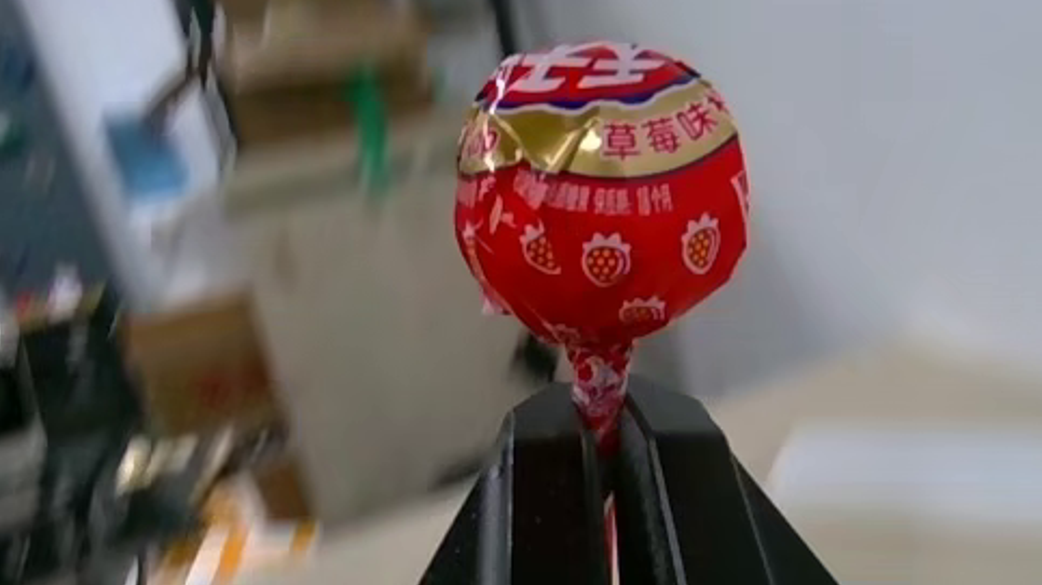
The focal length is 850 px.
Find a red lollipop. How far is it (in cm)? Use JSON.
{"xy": [602, 225], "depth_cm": 7.6}
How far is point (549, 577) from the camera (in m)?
0.065
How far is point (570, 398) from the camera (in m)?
0.090
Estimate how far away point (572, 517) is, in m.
0.071
